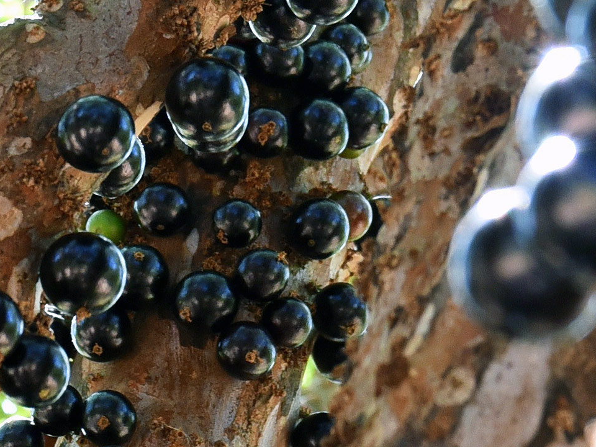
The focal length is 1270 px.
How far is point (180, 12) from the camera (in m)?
0.37
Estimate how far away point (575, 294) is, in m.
0.23
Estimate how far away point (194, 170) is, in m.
0.42
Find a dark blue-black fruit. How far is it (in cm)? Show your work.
Pixel: (82, 273)
Endpoints: (40, 272), (126, 274)
Apparent size = sqrt((126 - 40)^2 + (274 - 272)^2) = 86 px
Physical size: about 2.3 cm
Distance from the camera = focal length * physical size / apparent size = 1270 * 2.3 / 86 = 34.0 cm
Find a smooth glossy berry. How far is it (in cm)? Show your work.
Pixel: (208, 104)
Endpoints: (198, 58), (217, 151)
Apparent size = sqrt((217 - 198)^2 + (151 - 58)^2) = 95 px
Physical size: about 2.7 cm
Distance from the camera = focal length * physical size / apparent size = 1270 * 2.7 / 95 = 36.1 cm
